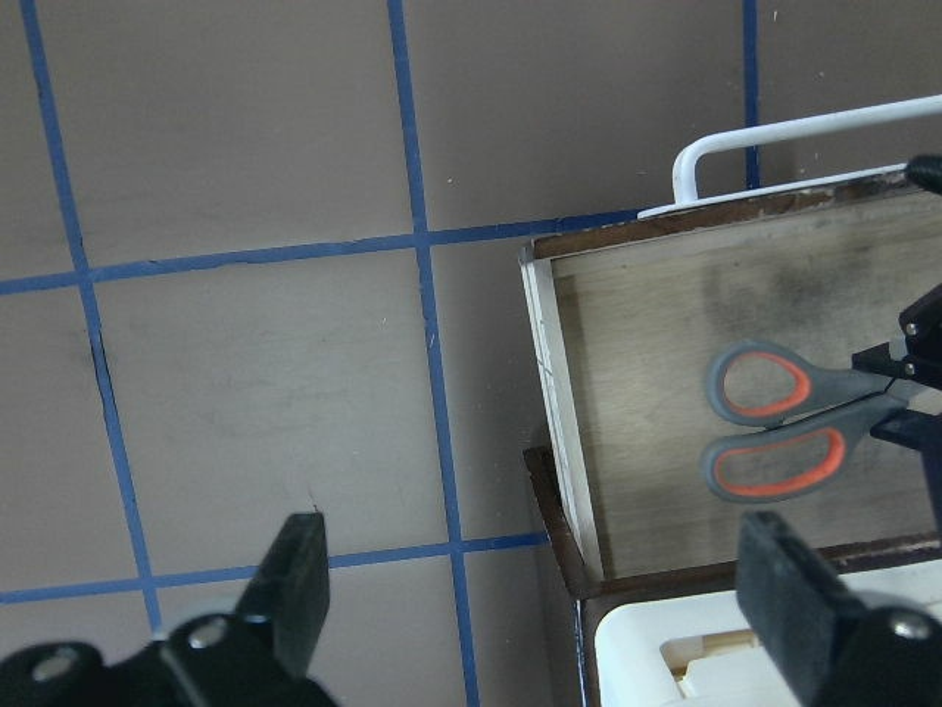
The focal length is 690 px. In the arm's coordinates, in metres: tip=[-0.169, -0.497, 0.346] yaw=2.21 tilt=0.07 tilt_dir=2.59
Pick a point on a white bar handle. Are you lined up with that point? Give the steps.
White bar handle: at (920, 106)
Where the gripper would land: (479, 319)
Offset right in the image ≈ 0.216 m
Offset up in the image ≈ 0.121 m
Image right, in the arm's axes = (cos(yaw), sin(yaw)) = (cos(2.21), sin(2.21)) = (-0.597, 0.803)
Image up, in the arm's axes = (-sin(yaw), cos(yaw)) = (-0.803, -0.597)
Move = offset right × image right + offset up × image up = 0.216 × (-0.597, 0.803) + 0.121 × (-0.803, -0.597) = (-0.226, 0.101) m
New position = tip + move = (-0.169, -0.497) + (-0.226, 0.101) = (-0.395, -0.396) m
Distance to move = √((-0.226)² + 0.101²) = 0.248 m
Lined up (within 0.02 m)? 0.248 ≥ 0.02, so no
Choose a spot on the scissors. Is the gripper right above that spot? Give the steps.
Scissors: at (842, 404)
Where the gripper would land: (479, 319)
Offset right in the image ≈ 0.167 m
Offset up in the image ≈ -0.020 m
Image right, in the arm's axes = (cos(yaw), sin(yaw)) = (cos(2.21), sin(2.21)) = (-0.597, 0.803)
Image up, in the arm's axes = (-sin(yaw), cos(yaw)) = (-0.803, -0.597)
Move = offset right × image right + offset up × image up = 0.167 × (-0.597, 0.803) + (-0.020) × (-0.803, -0.597) = (-0.084, 0.146) m
New position = tip + move = (-0.169, -0.497) + (-0.084, 0.146) = (-0.253, -0.351) m
Distance to move = √((-0.084)² + 0.146²) = 0.168 m
Lined up (within 0.02 m)? 0.168 ≥ 0.02, so no
